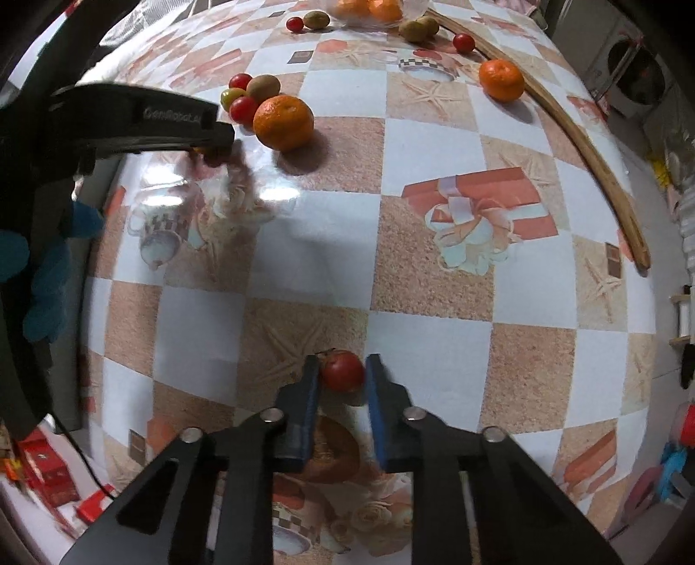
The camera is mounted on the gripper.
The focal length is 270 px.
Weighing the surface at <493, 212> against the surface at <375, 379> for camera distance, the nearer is the surface at <375, 379>.
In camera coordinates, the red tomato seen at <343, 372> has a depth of 116 millimetres.
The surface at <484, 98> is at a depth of 146 millimetres.
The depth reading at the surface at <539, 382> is 116 millimetres.
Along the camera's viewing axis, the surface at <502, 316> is 125 millimetres out.
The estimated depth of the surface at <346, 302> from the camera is 134 millimetres.
